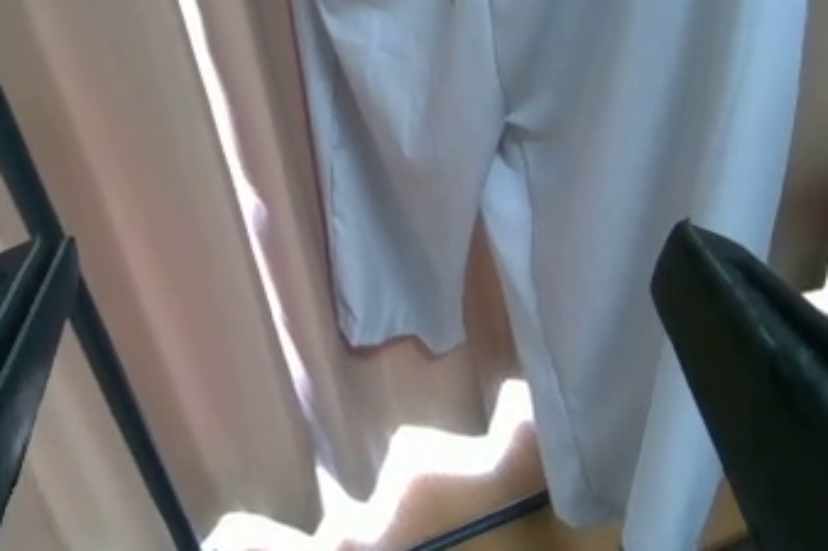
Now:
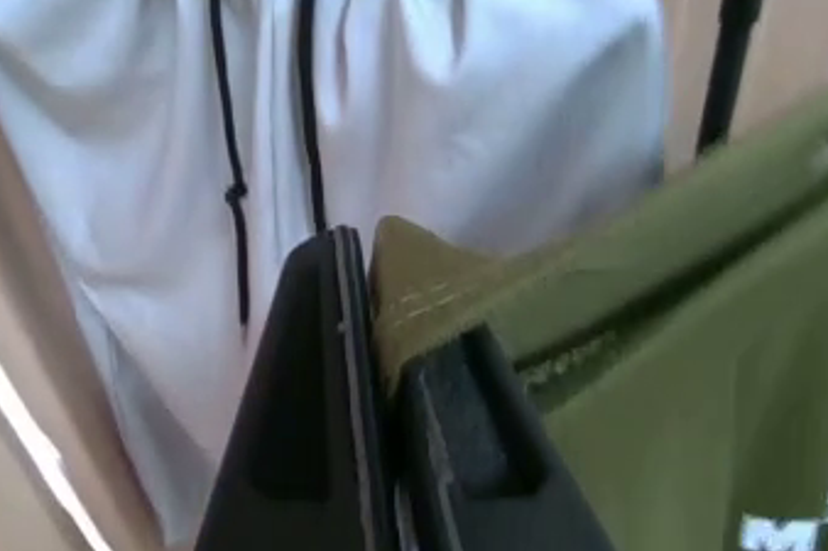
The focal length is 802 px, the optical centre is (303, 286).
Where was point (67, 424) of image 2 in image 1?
[278, 188]
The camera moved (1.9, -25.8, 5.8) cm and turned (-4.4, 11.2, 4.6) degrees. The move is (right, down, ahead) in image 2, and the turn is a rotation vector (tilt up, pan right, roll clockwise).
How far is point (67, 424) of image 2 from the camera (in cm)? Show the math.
Match in image 1: (278, 188)
Lens distortion: small
With the camera's turn undone = (278, 188) rotated by (4.4, -11.2, -4.6) degrees = (106, 130)
Disparity in y = 130 - 424 = -294 px
Pixels from centre = 130 - 286 = -156 px
Depth = (focal length * move down - pixels from centre * move ahead) / disparity = (802 * (-25.8) - (-156) * 5.8) / (-294) = (-20691.6 - (-904.8)) / (-294) = -19786.8 / (-294) = 67.3 cm
